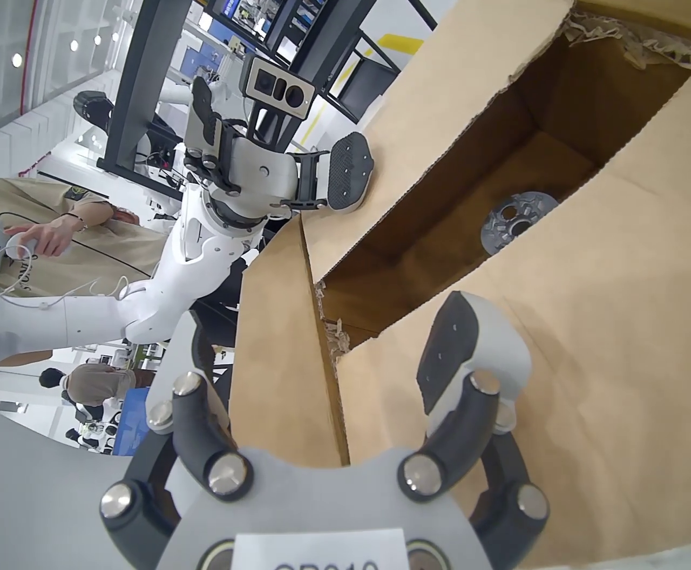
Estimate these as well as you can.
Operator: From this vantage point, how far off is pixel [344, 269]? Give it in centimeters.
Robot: 27.6 cm
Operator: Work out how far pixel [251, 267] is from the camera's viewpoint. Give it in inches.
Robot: 12.7 in
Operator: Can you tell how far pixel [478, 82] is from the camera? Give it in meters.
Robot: 0.150 m
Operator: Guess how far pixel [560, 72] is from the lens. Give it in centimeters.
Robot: 15.0 cm
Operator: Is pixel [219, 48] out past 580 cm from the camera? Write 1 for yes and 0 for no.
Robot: 0
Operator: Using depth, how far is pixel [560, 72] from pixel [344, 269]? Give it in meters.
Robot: 0.222 m
